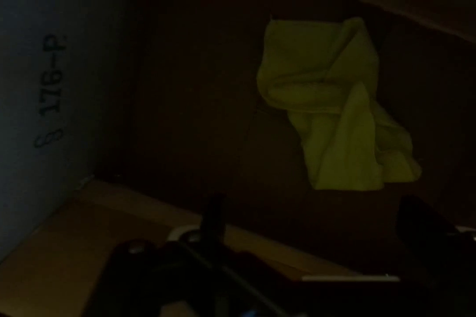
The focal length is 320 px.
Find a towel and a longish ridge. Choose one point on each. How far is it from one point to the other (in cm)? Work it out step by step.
Towel: at (344, 121), depth ≈ 36.8 cm
Longish ridge: at (307, 93), depth ≈ 37.8 cm
Gap in the image plane ≈ 5.3 cm
Depth gap = 37.8 - 36.8 = 1.0 cm
Total distance = sqrt(gap in the image plane^2 + depth gap^2) = sqrt(5.3^2 + 1.0^2) = 5.4 cm
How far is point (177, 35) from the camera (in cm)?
41.2
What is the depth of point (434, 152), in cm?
41.4
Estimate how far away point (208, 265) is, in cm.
9.8
